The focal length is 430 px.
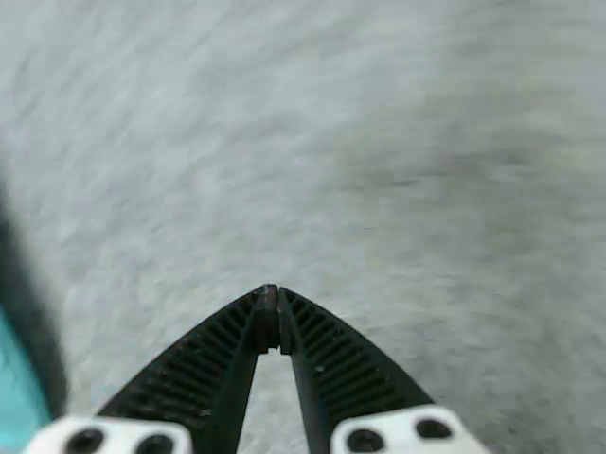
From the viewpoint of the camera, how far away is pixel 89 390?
0.216m

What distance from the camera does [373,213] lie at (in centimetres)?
21.5

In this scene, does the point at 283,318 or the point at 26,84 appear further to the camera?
the point at 26,84

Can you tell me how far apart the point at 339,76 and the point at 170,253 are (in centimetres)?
12.3

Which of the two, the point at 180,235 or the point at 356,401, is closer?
the point at 356,401

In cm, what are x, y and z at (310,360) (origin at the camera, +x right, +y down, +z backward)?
(0.4, 3.0, -9.5)

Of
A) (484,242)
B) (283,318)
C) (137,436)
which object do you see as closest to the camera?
(137,436)

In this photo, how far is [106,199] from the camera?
0.220 meters

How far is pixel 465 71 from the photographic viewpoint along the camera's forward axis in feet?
0.705

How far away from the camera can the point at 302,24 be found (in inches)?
8.59

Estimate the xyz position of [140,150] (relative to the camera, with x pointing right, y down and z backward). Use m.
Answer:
(-0.077, -0.037, -0.219)

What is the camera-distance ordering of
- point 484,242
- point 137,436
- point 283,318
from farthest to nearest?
point 484,242 > point 283,318 > point 137,436

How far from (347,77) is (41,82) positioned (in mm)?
157

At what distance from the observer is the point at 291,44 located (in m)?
0.218

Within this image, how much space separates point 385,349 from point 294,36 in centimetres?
16.3

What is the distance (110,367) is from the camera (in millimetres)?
216

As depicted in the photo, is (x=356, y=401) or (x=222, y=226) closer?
(x=356, y=401)

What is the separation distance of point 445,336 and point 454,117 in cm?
10.8

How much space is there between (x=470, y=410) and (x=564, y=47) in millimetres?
185

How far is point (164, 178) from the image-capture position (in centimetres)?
21.9

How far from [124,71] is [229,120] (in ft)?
0.195

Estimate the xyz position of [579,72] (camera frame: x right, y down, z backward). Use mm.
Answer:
(142, -75, -213)

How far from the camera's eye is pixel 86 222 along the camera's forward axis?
0.220 metres
